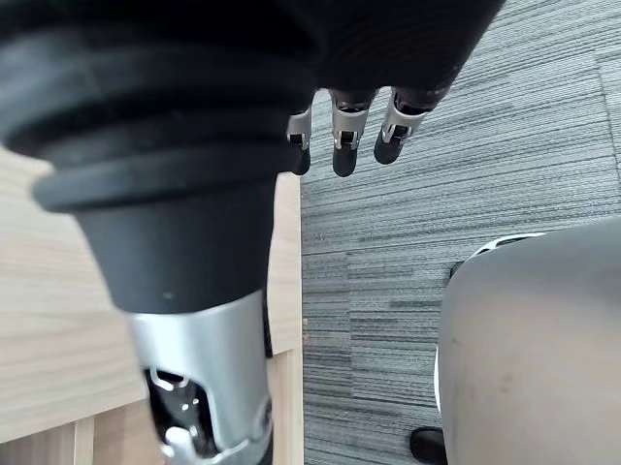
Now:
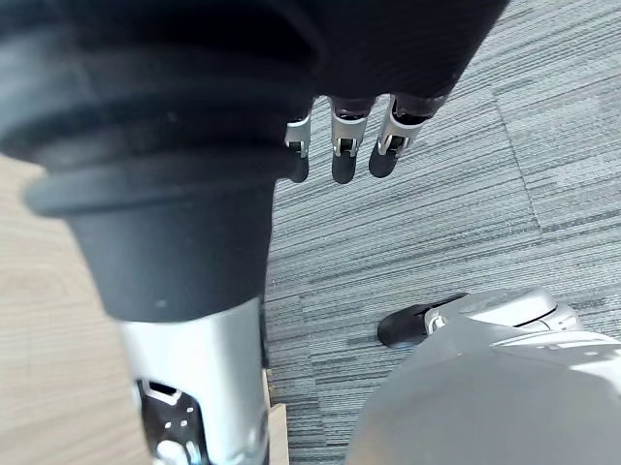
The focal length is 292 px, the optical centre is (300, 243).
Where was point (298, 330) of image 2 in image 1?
[340, 286]
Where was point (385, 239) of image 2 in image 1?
[449, 205]
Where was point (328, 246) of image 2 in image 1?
[384, 206]
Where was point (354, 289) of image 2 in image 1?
[406, 252]
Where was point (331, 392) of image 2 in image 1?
[366, 349]
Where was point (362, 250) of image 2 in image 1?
[421, 213]
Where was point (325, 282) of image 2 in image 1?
[376, 242]
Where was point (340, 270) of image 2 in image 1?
[393, 232]
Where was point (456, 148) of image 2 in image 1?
[546, 115]
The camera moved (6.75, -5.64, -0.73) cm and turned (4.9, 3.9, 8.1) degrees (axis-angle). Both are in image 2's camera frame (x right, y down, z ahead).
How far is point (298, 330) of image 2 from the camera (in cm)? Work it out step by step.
Match in image 1: (340, 286)
Lens distortion: small
With the camera's turn undone = (340, 286) rotated by (-4.9, -3.9, -8.1) degrees = (328, 307)
Disparity in x = 328 − 298 = 30 px
Pixels from centre = 328 − 300 = 28 px
Depth = (focal length × move right − pixels from centre × move ahead) ÷ disparity = (292 × 6.75 − 28 × (-0.73)) ÷ 30 = (1971 − (-20.44)) ÷ 30 = 1991.44 ÷ 30 = 66.4 cm
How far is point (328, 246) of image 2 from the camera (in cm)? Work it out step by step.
Match in image 1: (384, 206)
Lens distortion: small
With the camera's turn undone = (384, 206) rotated by (-4.9, -3.9, -8.1) degrees = (358, 222)
Disparity in x = 358 − 328 = 30 px
Pixels from centre = 358 − 300 = 58 px
Depth = (focal length × move right − pixels from centre × move ahead) ÷ disparity = (292 × 6.75 − 58 × (-0.73)) ÷ 30 = (1971 − (-42.34)) ÷ 30 = 2013.34 ÷ 30 = 67.1 cm
